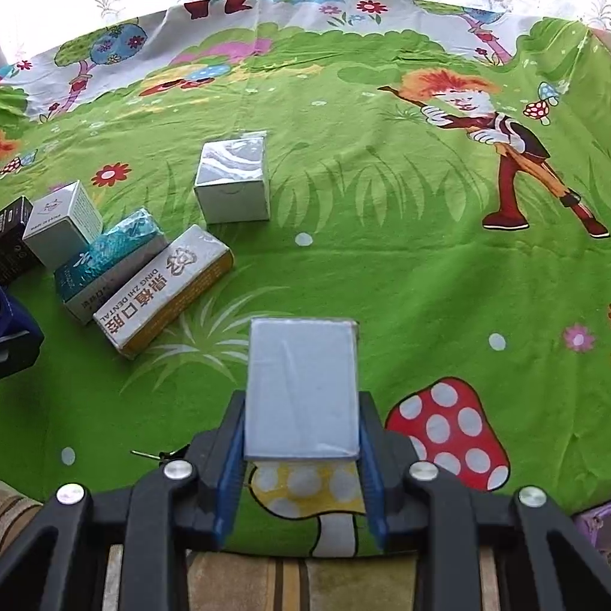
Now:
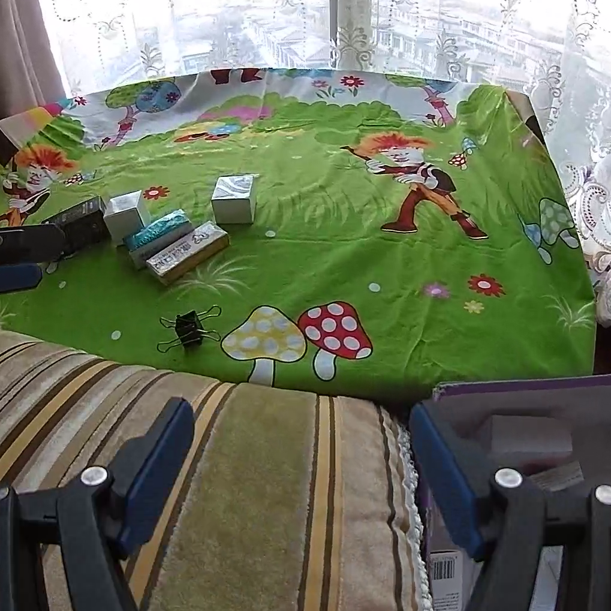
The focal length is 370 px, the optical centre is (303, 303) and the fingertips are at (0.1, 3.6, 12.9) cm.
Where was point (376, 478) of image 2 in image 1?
out of view
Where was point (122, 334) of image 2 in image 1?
[77, 456]
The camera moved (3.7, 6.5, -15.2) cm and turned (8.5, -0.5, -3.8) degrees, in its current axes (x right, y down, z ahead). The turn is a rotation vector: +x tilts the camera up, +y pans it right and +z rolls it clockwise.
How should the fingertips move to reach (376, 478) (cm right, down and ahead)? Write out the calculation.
Match in image 1: out of view, so can't triangulate
Depth ≈ 17.0 cm
Right of the camera ≈ 3.7 cm
Down from the camera ≈ 8.8 cm
Offset = (right, down, depth) - fingertips = (3.7, 8.8, 17.0) - (0.1, 3.6, 12.9) = (3.6, 5.2, 4.1) cm
Between the fingers? no
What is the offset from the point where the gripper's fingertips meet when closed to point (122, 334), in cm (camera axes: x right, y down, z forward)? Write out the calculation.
Match in image 1: (77, 456)
Lens distortion: too large to triangulate
Depth ≈ 29.1 cm
Right of the camera ≈ -15.6 cm
Down from the camera ≈ 2.7 cm
Offset = (right, down, depth) - fingertips = (-15.6, 2.7, 29.1) - (0.1, 3.6, 12.9) = (-15.7, -0.9, 16.2) cm
Between the fingers? no
